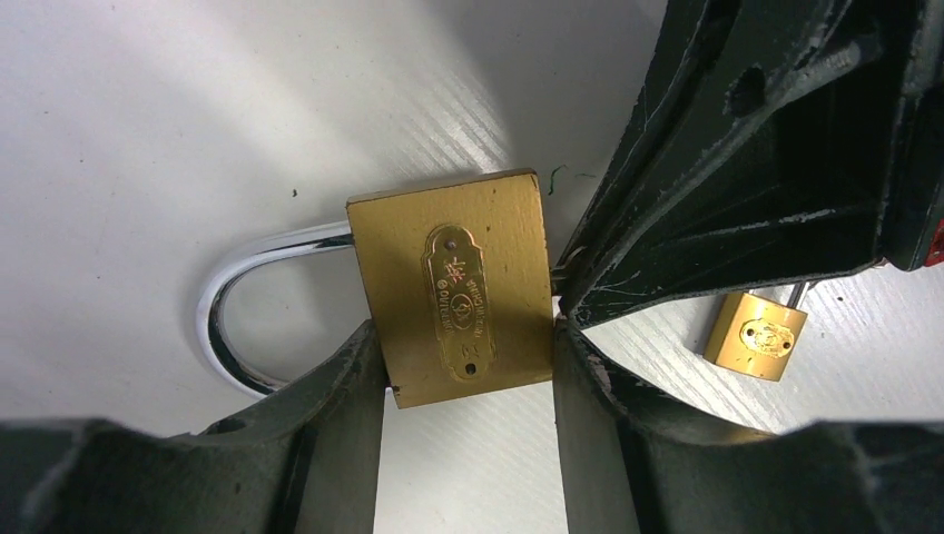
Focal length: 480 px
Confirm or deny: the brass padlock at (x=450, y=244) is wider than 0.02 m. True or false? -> true
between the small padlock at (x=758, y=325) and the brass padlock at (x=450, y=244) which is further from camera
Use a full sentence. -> Measured from the camera, the farther of the small padlock at (x=758, y=325) and the brass padlock at (x=450, y=244) is the small padlock.
